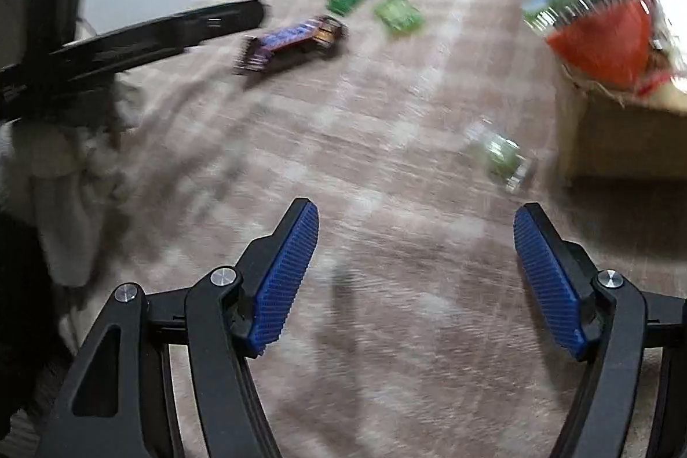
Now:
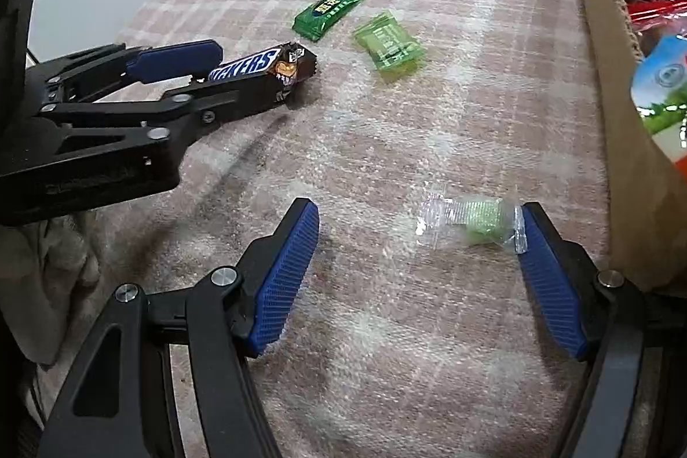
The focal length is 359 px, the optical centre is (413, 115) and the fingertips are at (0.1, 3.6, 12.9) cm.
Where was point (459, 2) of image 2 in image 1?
out of view
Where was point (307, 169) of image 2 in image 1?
[335, 96]
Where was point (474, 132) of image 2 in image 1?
[457, 68]
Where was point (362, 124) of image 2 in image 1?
[377, 67]
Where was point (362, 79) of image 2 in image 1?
[378, 39]
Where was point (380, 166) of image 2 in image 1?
[387, 93]
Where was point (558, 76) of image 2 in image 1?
[524, 31]
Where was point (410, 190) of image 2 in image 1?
[408, 106]
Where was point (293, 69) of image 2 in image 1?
[327, 35]
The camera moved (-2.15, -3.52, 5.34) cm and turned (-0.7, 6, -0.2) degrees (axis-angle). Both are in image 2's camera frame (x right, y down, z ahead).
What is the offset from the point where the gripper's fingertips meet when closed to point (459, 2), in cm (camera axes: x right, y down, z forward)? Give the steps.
Match in image 1: out of view, so can't triangulate
Estimated depth ≈ 19.9 cm
Right of the camera ≈ 2.7 cm
Down from the camera ≈ -6.5 cm
From the fingertips = (right, down, depth) - fingertips = (2.7, -6.5, 19.9) - (0.1, 3.6, 12.9) = (2.6, -10.1, 7.0) cm
Would the fingertips close on that exact spot? no
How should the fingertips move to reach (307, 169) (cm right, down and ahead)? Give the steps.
Match in image 1: (335, 96)
Lens distortion: small
With the camera's turn undone = (335, 96) rotated by (0.7, -6, 0.2) degrees = (295, 91)
Shift in y = 91 - 169 = -78 px
Pixels from centre = 91 - 115 = -24 px
Depth = (focal length × move down - pixels from centre × move ahead) / shift = (359 × (-3.52) - (-24) × 5.34) / (-78) = (-1263.68 - (-128.16)) / (-78) = -1135.52 / (-78) = 14.6 cm
Right of the camera ≈ -4.5 cm
Down from the camera ≈ 2.3 cm
From the fingertips = (right, down, depth) - fingertips = (-4.5, 2.3, 14.6) - (0.1, 3.6, 12.9) = (-4.6, -1.3, 1.7) cm
Would the fingertips close on that exact spot? no
